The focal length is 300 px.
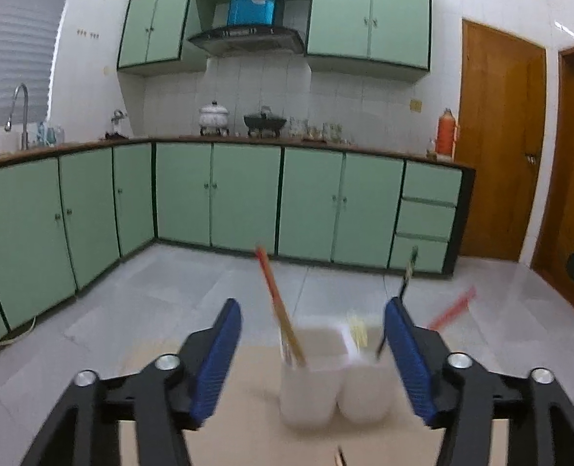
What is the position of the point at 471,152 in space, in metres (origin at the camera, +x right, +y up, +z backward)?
(1.442, 0.635, -1.979)

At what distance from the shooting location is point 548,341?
1.09 metres

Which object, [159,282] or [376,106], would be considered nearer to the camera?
[159,282]

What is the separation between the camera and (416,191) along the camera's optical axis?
1.66 metres

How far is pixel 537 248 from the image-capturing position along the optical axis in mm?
1945

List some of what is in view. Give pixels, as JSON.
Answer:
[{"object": "chopsticks", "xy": [281, 315]}]

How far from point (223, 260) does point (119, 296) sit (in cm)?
75.6

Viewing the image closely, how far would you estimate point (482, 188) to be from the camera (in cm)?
204.6

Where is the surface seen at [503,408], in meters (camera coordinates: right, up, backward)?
(0.065, -0.055, -0.062)

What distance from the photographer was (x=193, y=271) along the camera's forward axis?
1.78 m

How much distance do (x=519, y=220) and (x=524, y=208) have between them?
4.74 inches

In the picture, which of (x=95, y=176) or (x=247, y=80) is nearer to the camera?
(x=95, y=176)

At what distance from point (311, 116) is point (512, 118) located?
168.7cm

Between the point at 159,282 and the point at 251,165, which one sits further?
the point at 251,165

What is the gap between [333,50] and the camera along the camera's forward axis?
62.25 inches

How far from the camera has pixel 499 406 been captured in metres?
0.06

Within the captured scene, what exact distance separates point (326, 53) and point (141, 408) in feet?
6.34

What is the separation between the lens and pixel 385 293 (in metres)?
1.66
